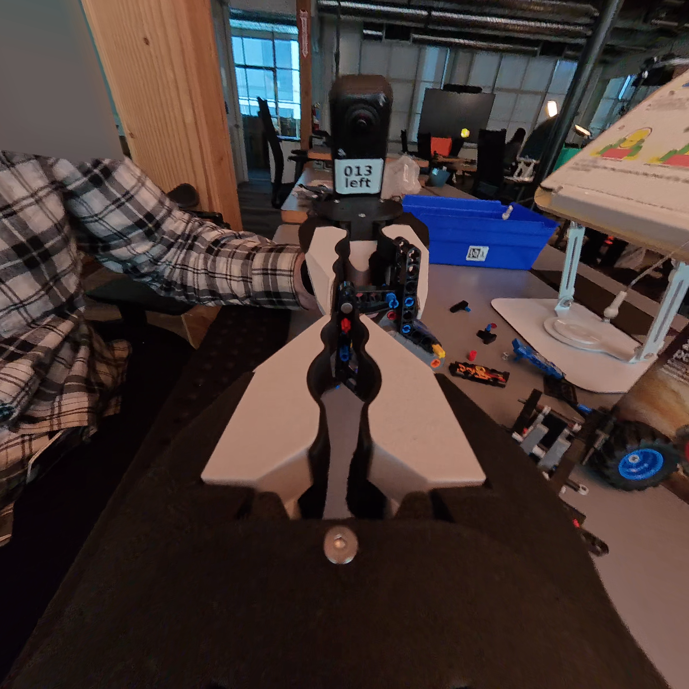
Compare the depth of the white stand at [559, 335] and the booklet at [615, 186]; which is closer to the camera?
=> the booklet
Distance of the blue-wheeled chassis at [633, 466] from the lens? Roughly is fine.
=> 23cm
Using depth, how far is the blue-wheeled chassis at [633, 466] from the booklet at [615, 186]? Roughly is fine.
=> 32cm
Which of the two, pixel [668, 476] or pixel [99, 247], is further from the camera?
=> pixel [99, 247]
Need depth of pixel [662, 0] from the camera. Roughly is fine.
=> 412cm
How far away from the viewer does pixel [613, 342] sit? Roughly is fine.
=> 42cm
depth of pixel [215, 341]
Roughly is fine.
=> 34cm
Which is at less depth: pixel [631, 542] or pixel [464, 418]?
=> pixel [464, 418]
